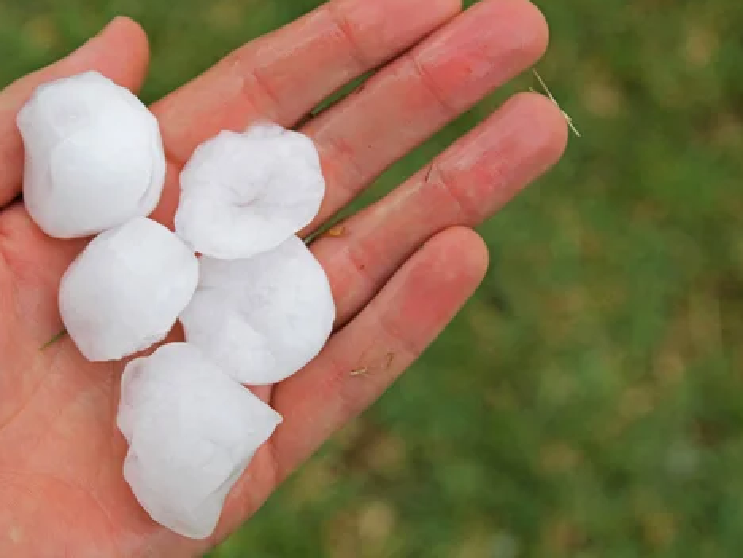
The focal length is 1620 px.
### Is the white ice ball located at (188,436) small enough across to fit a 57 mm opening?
yes

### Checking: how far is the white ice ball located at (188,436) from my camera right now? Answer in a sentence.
Seen from the camera, the white ice ball located at (188,436) lies at a depth of 322 mm.

